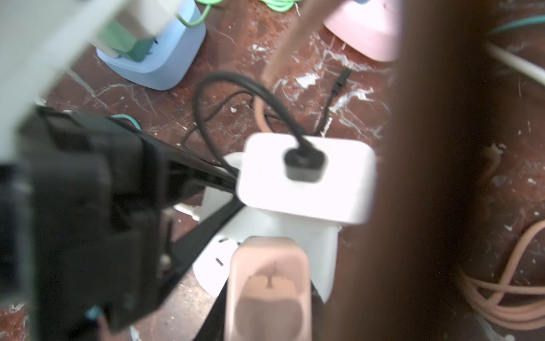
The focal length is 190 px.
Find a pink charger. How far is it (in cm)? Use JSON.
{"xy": [366, 23], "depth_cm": 16.0}
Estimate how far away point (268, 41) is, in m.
0.21
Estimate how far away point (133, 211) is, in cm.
6.3
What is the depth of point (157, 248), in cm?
7.0
